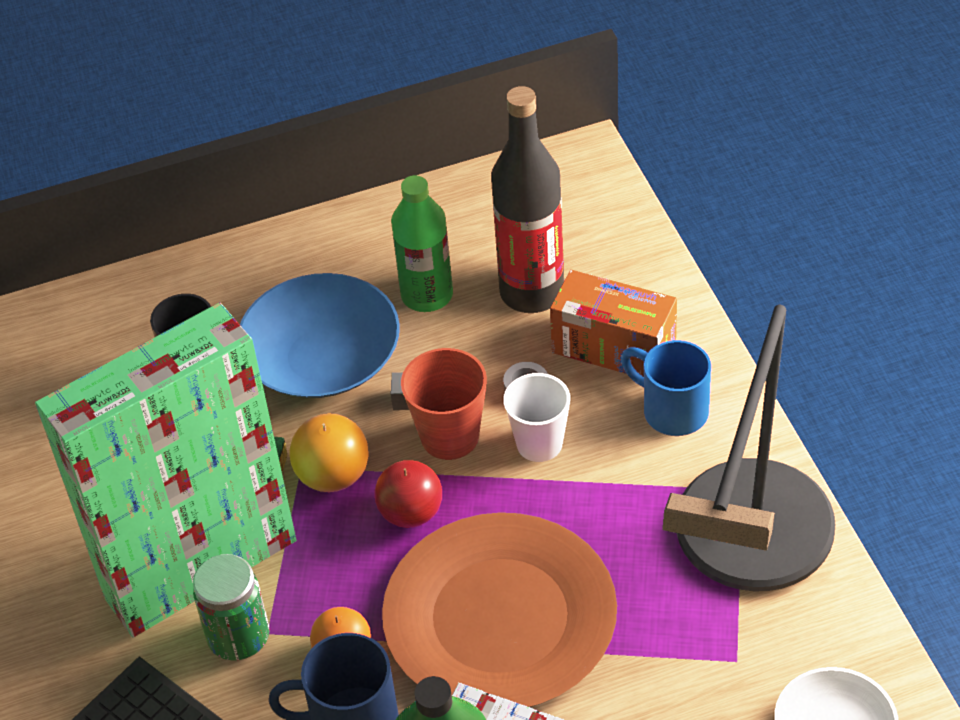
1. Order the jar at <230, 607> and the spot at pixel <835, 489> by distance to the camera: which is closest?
Pretty sure it's the jar at <230, 607>.
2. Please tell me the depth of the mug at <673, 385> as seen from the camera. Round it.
It's 7 feet away.
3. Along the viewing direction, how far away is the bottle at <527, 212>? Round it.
Roughly 7 feet.
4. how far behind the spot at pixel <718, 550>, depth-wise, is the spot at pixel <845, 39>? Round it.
6 feet behind.
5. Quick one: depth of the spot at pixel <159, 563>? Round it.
About 7 feet from the camera.
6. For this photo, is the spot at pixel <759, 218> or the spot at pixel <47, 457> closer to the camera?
It's the spot at pixel <47, 457>.
